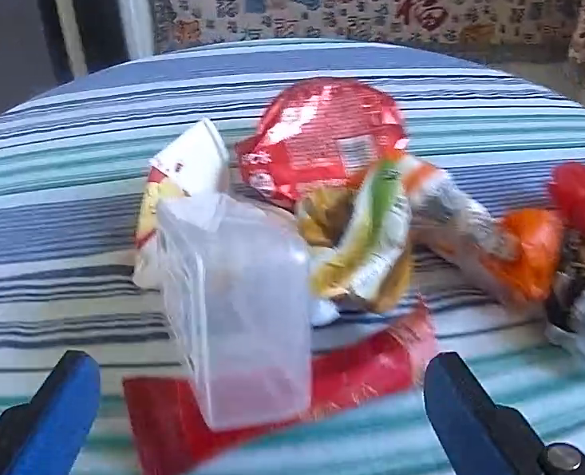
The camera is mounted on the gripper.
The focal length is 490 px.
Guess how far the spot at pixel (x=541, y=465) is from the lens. I'd say 72mm.
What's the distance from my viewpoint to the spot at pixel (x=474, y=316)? Around 221mm.
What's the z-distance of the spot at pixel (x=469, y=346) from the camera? It's 209mm away.
